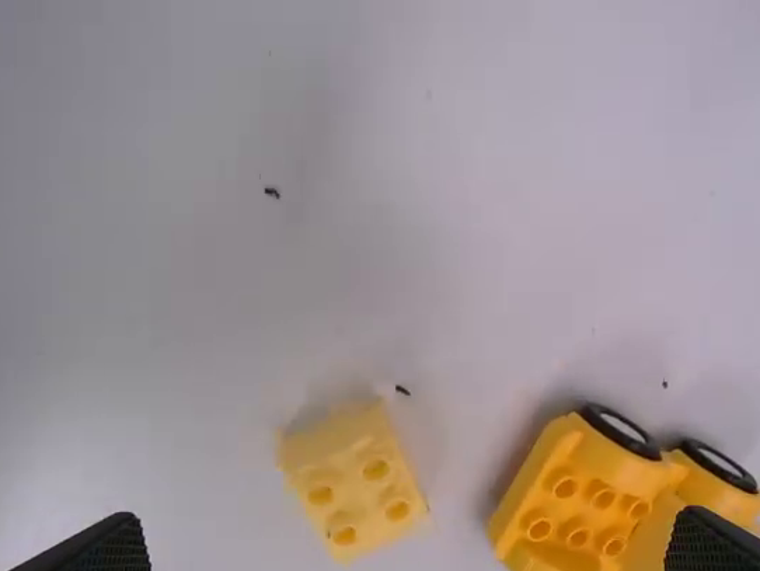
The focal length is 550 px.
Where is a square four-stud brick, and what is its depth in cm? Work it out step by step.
Location: (356, 481)
Edges: (324, 419), (380, 544)
Size in pixels = √((380 - 324)² + (544 - 419)²) = 137 px
Actual size ≈ 3.9 cm
Depth = focal length · actual size / size in pixels = 550 · 3.9 / 137 = 15.7 cm
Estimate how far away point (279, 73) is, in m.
0.126
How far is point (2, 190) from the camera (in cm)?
12.3
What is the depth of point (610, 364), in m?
0.181
